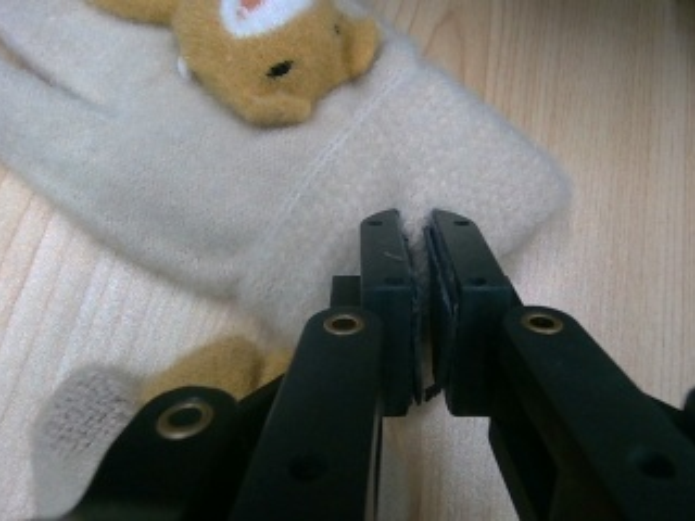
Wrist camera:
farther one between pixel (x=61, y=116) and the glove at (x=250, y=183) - pixel (x=61, y=116)
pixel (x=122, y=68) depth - 13.4 centimeters
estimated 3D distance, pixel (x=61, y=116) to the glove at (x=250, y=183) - 6.1 centimeters
